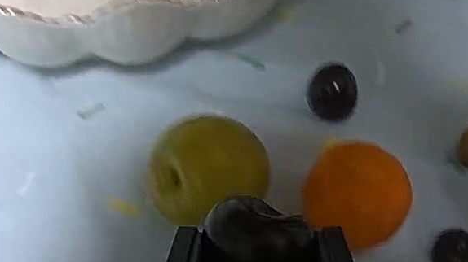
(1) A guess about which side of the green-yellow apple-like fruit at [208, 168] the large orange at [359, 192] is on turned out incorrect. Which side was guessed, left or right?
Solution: Left
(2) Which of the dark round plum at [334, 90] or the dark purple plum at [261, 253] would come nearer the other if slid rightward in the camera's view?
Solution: The dark purple plum
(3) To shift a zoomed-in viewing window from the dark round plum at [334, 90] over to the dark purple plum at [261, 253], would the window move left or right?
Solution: Left
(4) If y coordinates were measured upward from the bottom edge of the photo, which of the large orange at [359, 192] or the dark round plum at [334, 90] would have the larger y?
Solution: The dark round plum
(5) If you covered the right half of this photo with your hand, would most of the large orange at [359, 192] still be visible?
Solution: No
